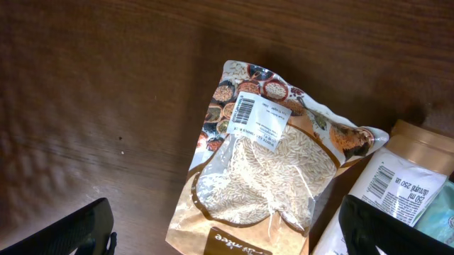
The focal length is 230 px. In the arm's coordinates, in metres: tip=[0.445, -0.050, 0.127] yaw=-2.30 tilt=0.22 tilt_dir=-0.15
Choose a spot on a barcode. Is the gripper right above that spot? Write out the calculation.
Barcode: pixel (381, 179)
Going straight down, the gripper lands at: (242, 130)
Gap right in the picture ~ 0.115 m
Gap up in the picture ~ -0.031 m
Picture right, in the arm's axes = (cos(yaw), sin(yaw)) = (cos(-2.30), sin(-2.30)) = (-0.666, -0.746)
Picture up, in the arm's axes = (-sin(yaw), cos(yaw)) = (0.746, -0.666)
Move = gap right * picture right + gap up * picture up = 0.115 * (-0.666, -0.746) + (-0.031) * (0.746, -0.666) = (-0.100, -0.065) m
Goal = tip + move = (0.445, -0.050) + (-0.100, -0.065) = (0.345, -0.115) m
Distance to move = sqrt((-0.100)**2 + (-0.065)**2) = 0.119 m
Lined up (within 0.02 m)? 0.119 >= 0.02, so no
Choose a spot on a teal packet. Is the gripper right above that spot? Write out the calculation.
Teal packet: pixel (435, 222)
Going straight down, the gripper lands at: (242, 130)
Gap right in the picture ~ 0.175 m
Gap up in the picture ~ -0.077 m
Picture right, in the arm's axes = (cos(yaw), sin(yaw)) = (cos(-2.30), sin(-2.30)) = (-0.666, -0.746)
Picture up, in the arm's axes = (-sin(yaw), cos(yaw)) = (0.746, -0.666)
Move = gap right * picture right + gap up * picture up = 0.175 * (-0.666, -0.746) + (-0.077) * (0.746, -0.666) = (-0.174, -0.079) m
Goal = tip + move = (0.445, -0.050) + (-0.174, -0.079) = (0.271, -0.129) m
Distance to move = sqrt((-0.174)**2 + (-0.079)**2) = 0.191 m
Lined up (within 0.02 m)? 0.191 >= 0.02, so no
